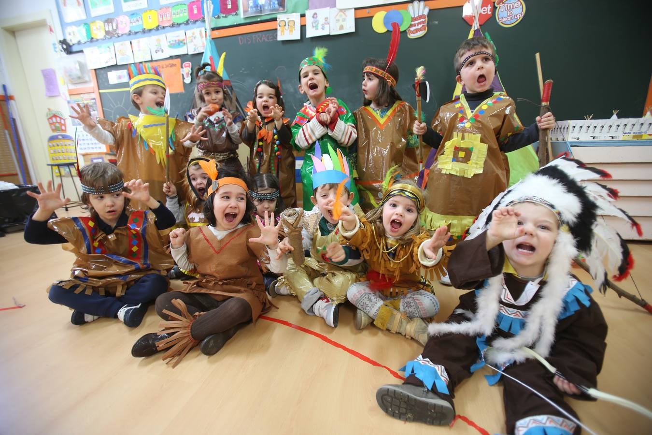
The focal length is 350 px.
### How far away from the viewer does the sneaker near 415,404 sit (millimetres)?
785

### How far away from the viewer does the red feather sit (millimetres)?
1398

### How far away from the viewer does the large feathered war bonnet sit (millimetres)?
814

